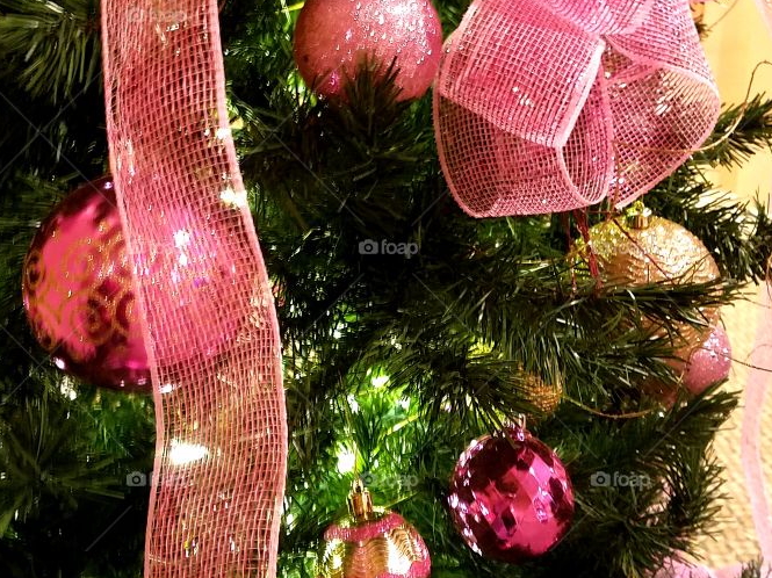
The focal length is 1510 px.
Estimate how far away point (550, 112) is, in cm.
73.7
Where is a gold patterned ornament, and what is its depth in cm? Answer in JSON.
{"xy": [372, 568], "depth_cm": 88.3}
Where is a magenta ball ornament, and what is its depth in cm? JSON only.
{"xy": [107, 300], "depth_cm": 72.5}
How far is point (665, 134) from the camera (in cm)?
83.2
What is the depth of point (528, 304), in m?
0.779
